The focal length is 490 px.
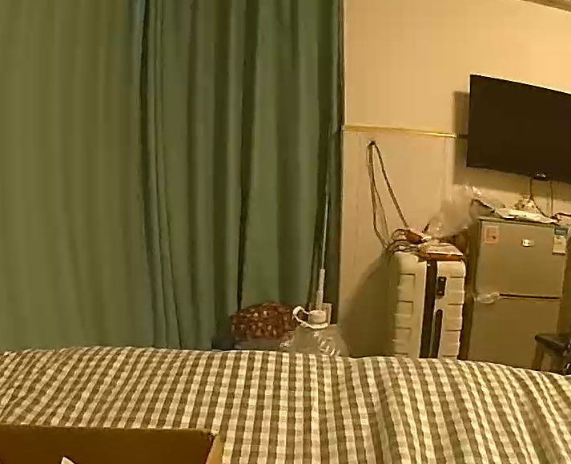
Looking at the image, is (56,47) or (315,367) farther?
(56,47)

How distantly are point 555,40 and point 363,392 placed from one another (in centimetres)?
229.1

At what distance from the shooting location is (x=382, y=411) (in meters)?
0.503

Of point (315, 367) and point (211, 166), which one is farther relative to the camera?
point (211, 166)

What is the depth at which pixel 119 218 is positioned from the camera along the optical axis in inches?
80.44

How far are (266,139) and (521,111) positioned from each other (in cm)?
120.3

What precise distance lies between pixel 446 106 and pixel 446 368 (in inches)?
72.48

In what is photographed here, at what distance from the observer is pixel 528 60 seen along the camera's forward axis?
2095 mm

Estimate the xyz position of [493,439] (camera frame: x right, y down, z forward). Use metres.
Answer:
(0.220, 0.207, 0.450)

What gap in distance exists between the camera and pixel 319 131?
232.5cm

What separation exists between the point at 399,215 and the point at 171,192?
3.529 feet

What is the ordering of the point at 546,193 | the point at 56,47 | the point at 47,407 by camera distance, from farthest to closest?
the point at 546,193, the point at 56,47, the point at 47,407

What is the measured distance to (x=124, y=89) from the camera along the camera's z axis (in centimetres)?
213.0

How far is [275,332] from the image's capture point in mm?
2244

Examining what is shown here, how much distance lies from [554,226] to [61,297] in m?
1.869

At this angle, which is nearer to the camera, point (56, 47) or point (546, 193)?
point (56, 47)

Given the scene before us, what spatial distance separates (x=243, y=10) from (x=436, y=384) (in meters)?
2.180

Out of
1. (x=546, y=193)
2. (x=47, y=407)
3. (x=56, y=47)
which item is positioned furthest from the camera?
(x=546, y=193)

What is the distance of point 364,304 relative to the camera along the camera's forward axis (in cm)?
228.5

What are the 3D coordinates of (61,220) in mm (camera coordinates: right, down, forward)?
(-746, -68, 1546)

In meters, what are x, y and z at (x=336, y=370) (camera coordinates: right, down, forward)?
(0.068, 0.181, 0.630)

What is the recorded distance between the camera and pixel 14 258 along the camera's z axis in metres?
1.274

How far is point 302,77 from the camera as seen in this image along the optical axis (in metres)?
2.265
